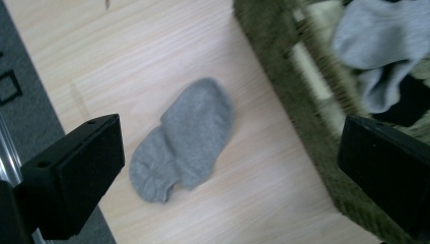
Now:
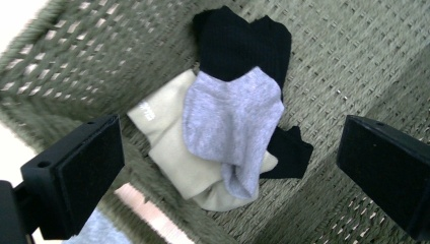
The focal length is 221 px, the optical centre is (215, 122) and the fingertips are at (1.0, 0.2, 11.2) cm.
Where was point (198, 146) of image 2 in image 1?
[346, 52]
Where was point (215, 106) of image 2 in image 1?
[372, 23]
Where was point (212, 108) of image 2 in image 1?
[368, 25]
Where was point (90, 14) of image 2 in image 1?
out of view
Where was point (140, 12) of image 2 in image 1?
out of view
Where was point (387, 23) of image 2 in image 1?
out of view
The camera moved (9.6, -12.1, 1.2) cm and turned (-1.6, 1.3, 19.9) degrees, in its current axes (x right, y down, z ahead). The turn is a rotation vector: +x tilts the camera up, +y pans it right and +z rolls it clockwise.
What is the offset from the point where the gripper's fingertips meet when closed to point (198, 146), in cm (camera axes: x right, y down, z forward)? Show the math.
Match in image 1: (346, 52)
Lens distortion: small
Corrected for the turn = (346, 52) rotated by (1.6, -1.3, -19.9) degrees = (308, 6)
Disparity in y = 6 - 146 = -140 px
Pixels from centre = 6 - 122 = -116 px
Depth = (focal length * move down - pixels from centre * move ahead) / disparity = (221 * (-12.1) - (-116) * 1.2) / (-140) = (-2674.1 - (-139.2)) / (-140) = -2534.9 / (-140) = 18.1 cm
Right of the camera = (x - centre x) * depth / focal length = (198 - 215) * 18.1 / 221 = -1.4 cm
Down from the camera = (y - centre y) * depth / focal length = (146 - 122) * 18.1 / 221 = 2.0 cm
Offset = (right, down, depth) - fingertips = (-1.4, 2.0, 18.1) - (1.0, 0.2, 11.2) = (-2.4, 1.8, 6.9) cm
Between the fingers? no
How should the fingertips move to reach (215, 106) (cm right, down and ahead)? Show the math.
Match in image 1: (372, 23)
Lens distortion: small
Corrected for the turn = (372, 23) rotated by (1.6, -1.3, -19.9) degrees = (323, -30)
Disparity in y = -30 - 106 = -136 px
Pixels from centre = -30 - 122 = -152 px
Depth = (focal length * move down - pixels from centre * move ahead) / disparity = (221 * (-12.1) - (-152) * 1.2) / (-136) = (-2674.1 - (-182.4)) / (-136) = -2491.7 / (-136) = 18.3 cm
Right of the camera = (x - centre x) * depth / focal length = (215 - 215) * 18.3 / 221 = 0.0 cm
Down from the camera = (y - centre y) * depth / focal length = (106 - 122) * 18.3 / 221 = -1.3 cm
Offset = (right, down, depth) - fingertips = (0.0, -1.3, 18.3) - (1.0, 0.2, 11.2) = (-1.0, -1.5, 7.1) cm
Between the fingers? no
